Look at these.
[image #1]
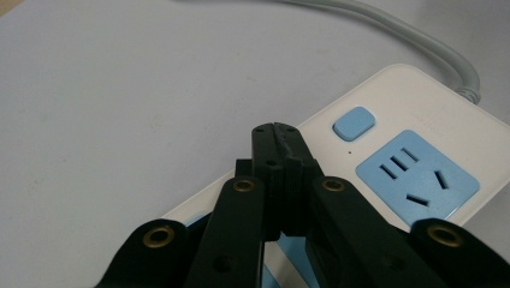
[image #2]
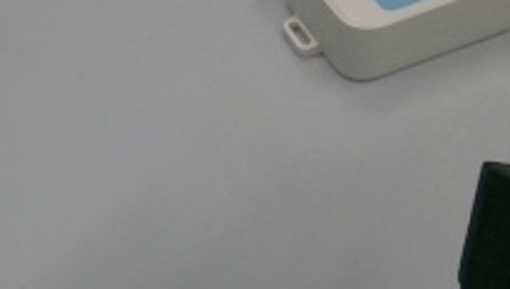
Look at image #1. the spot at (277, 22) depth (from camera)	19.5cm
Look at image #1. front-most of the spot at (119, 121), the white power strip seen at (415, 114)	the white power strip seen at (415, 114)
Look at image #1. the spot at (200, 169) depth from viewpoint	14.2cm
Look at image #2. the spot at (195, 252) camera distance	18.7cm
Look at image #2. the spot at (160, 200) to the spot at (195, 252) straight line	2.6cm
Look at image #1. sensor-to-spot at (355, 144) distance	10.7cm
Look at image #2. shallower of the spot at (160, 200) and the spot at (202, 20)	the spot at (160, 200)
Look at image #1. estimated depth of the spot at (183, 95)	16.7cm
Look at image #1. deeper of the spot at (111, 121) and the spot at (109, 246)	the spot at (111, 121)
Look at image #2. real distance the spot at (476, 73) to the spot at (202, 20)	11.9cm
